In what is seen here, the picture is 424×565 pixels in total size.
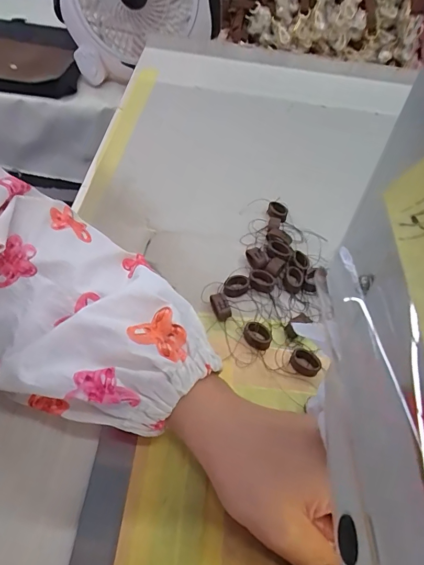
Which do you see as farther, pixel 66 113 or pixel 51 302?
pixel 66 113

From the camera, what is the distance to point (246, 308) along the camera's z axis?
311 millimetres

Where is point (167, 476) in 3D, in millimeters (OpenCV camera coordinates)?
(-25, 110, 228)

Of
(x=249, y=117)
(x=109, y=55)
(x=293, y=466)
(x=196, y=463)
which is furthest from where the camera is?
(x=109, y=55)

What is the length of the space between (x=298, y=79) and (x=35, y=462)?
61.9 cm

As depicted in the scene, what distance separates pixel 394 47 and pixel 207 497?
36.24 inches

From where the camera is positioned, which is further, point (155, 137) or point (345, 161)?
point (155, 137)

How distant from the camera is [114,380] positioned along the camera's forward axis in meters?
0.198

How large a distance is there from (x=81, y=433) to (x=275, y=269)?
0.600 feet

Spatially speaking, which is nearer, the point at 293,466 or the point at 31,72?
the point at 293,466

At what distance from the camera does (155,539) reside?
208mm

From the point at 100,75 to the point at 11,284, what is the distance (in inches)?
21.67

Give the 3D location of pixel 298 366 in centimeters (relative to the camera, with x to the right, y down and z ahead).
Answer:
(6.0, 5.8, 27.7)

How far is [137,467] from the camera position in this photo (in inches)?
9.08

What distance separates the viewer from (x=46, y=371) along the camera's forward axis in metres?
0.200

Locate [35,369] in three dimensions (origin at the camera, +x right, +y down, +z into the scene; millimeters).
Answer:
(-88, 43, 200)

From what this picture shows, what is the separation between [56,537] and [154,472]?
5.8 cm

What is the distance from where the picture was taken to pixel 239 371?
0.908ft

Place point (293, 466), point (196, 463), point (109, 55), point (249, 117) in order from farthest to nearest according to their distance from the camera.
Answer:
point (109, 55) → point (249, 117) → point (196, 463) → point (293, 466)

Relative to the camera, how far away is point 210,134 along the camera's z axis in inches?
26.22

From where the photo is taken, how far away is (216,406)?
0.688 feet

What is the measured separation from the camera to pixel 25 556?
0.205m

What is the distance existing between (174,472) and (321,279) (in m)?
0.181
